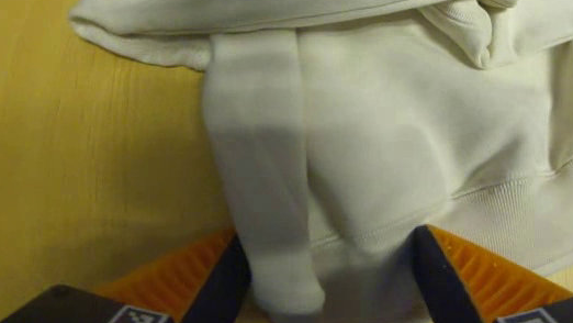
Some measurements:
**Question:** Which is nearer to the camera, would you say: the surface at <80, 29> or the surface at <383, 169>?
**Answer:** The surface at <383, 169>, by the look of it.

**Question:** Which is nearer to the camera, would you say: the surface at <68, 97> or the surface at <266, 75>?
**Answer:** The surface at <266, 75>, by the look of it.

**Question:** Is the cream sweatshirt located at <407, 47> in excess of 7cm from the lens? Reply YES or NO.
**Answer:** YES

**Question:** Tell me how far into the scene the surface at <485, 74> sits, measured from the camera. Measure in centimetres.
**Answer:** Looks like 15.1cm.

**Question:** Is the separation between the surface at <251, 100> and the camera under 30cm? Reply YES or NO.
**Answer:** YES

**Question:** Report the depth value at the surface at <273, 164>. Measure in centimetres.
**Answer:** It's about 14.6cm away.

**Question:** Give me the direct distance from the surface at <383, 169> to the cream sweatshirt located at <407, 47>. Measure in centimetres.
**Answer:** Best guess: 7.3cm.

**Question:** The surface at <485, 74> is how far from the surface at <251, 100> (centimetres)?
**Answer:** 11.7cm or so.

